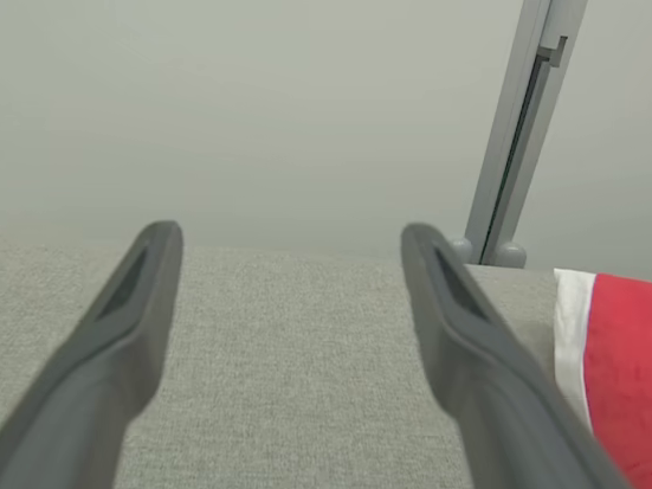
[request] Checking: how far is pixel (438, 160) from my camera right now?
[reply] I'd estimate 71.2 centimeters.
[request] For this image, is pixel (321, 88) less than 28 centimeters away from the camera?
[reply] nope
[request] Which is further off, pixel (638, 227) or pixel (58, 375)?
[reply] Probably pixel (638, 227).
[request] Which is the closer of the two, pixel (499, 208) or pixel (516, 310)?
[reply] Pixel (516, 310), I think.
[request] Can you estimate how far pixel (499, 208) is from pixel (516, 310)?
[reply] Close to 38.8 centimeters.
[request] Along the viewing direction, how far away is pixel (365, 96)?
[reply] About 66.9 centimeters from the camera.
